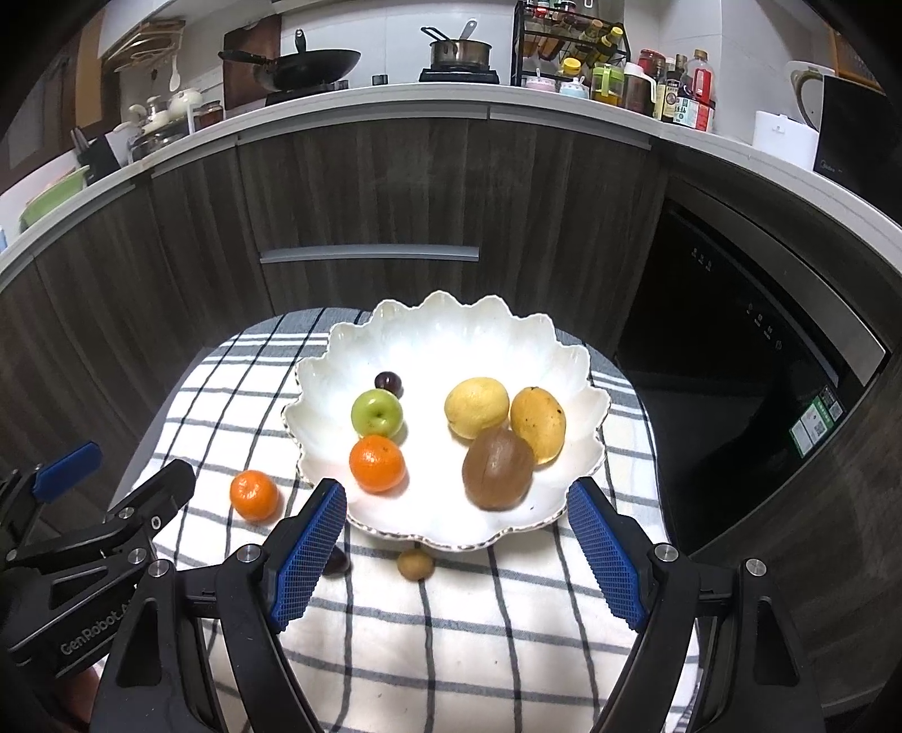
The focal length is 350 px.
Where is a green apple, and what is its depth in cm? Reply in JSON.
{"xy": [376, 412], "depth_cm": 30.0}
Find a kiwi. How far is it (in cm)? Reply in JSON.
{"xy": [497, 476], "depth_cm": 25.8}
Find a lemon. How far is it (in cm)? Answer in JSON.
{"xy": [476, 407], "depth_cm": 29.9}
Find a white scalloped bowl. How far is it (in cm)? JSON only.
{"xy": [451, 332], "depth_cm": 39.8}
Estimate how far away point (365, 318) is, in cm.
48.0
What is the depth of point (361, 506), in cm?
25.8
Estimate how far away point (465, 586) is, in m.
0.24
